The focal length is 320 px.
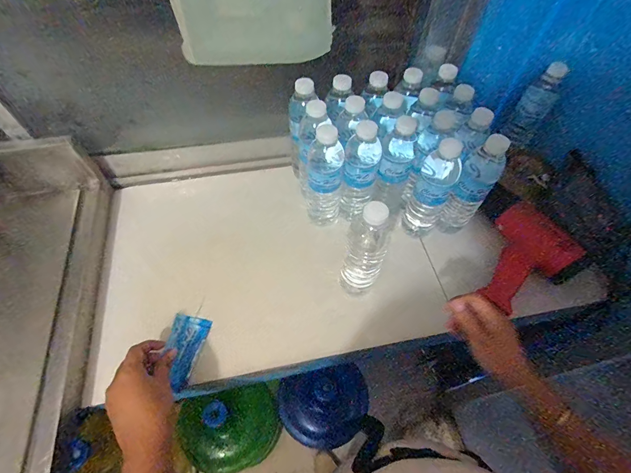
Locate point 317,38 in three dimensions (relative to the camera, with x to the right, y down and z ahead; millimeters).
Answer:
(3, -325, 533)

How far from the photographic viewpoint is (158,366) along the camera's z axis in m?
0.44

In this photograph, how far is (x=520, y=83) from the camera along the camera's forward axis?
0.62 metres

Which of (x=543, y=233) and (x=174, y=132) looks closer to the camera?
(x=543, y=233)

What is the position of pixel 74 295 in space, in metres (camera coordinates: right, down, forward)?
(-0.379, 0.093, 0.506)

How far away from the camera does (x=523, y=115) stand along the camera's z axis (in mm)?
662

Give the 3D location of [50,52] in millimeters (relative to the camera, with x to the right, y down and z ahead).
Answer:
(-389, -269, 479)

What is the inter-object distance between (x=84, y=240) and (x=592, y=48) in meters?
0.86

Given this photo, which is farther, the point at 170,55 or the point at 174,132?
the point at 174,132

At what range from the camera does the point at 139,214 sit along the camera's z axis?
2.170 feet

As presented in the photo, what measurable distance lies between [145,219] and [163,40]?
1.095 ft

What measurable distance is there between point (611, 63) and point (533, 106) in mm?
208

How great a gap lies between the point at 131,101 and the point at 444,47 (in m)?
0.57

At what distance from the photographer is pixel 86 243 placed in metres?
0.56

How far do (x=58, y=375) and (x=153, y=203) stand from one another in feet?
1.18

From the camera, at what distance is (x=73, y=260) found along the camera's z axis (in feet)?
1.76

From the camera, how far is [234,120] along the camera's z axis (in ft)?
2.00

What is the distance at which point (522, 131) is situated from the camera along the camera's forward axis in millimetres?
685

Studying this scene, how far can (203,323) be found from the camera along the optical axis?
51.9 centimetres

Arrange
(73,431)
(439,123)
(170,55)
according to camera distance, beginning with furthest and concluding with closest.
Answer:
(439,123), (170,55), (73,431)

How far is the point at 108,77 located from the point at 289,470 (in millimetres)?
1246

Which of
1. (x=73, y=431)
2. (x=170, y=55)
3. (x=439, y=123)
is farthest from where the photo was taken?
(x=439, y=123)

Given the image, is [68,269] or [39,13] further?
[68,269]
